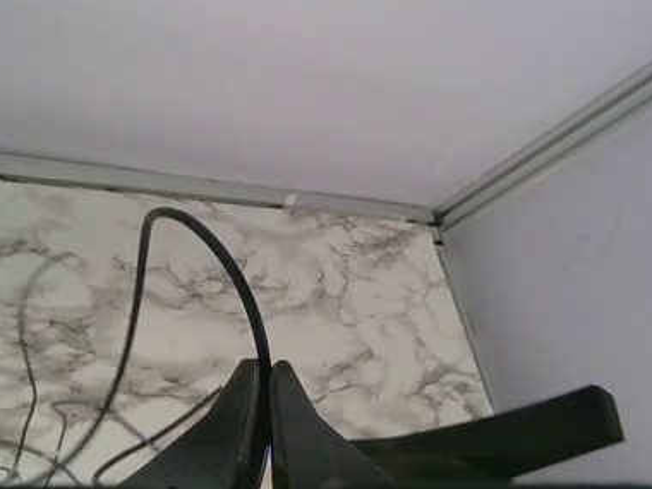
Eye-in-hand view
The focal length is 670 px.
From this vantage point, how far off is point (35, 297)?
54.0 cm
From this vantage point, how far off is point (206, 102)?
63.0 cm
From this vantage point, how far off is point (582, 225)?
85.8 cm
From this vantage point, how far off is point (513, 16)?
64.0 cm
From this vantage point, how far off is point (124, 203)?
64.1 cm
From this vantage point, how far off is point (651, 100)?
80.4 cm
